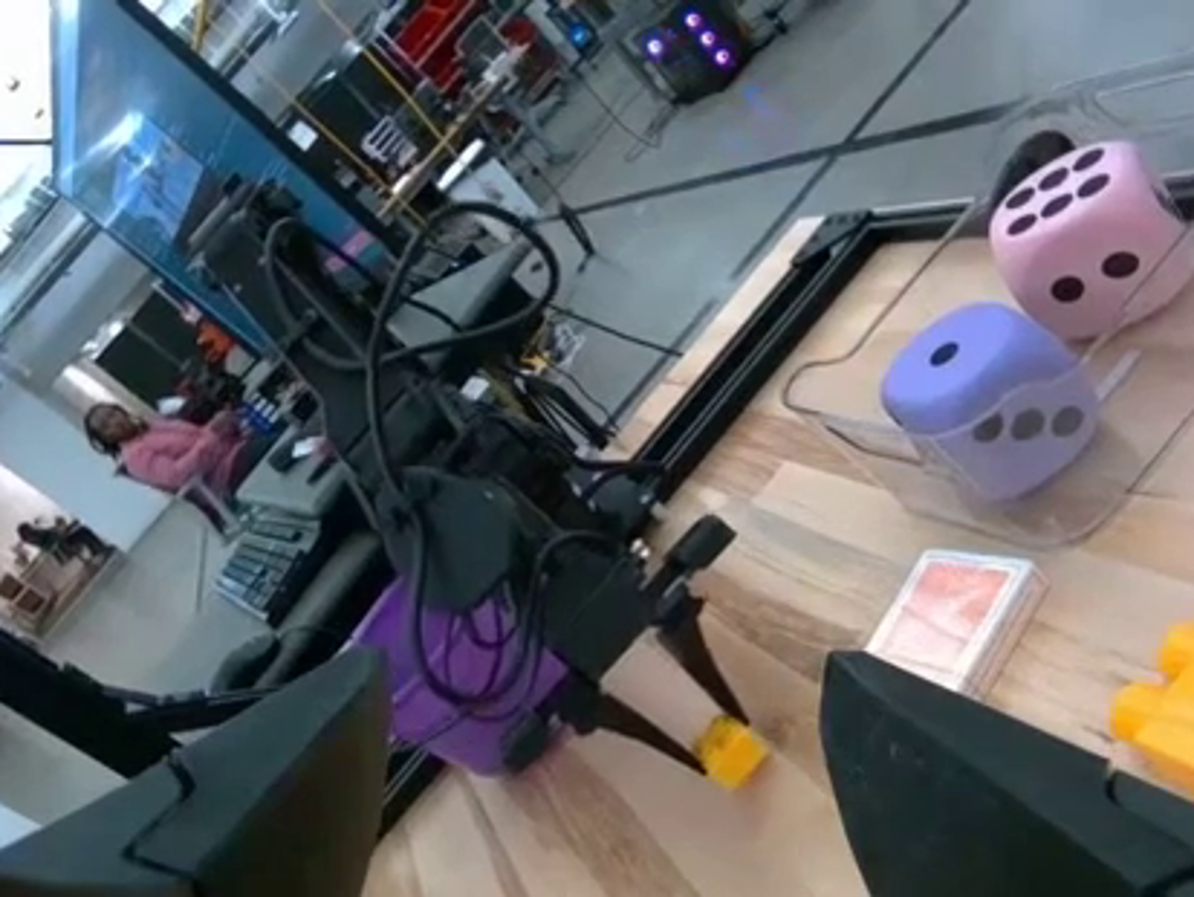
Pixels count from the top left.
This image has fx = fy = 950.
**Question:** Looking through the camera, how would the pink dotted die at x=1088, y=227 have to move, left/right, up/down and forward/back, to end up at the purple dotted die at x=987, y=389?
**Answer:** 7 cm left, 9 cm down and 3 cm back

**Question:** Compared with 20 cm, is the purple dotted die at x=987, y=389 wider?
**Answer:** no

